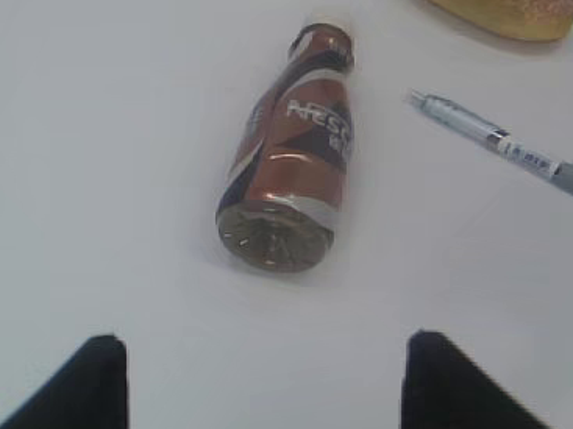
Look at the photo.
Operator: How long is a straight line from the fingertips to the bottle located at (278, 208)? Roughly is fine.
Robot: 0.23 m
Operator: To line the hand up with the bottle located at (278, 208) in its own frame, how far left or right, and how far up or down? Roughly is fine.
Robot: 0.01 m right, 0.06 m down
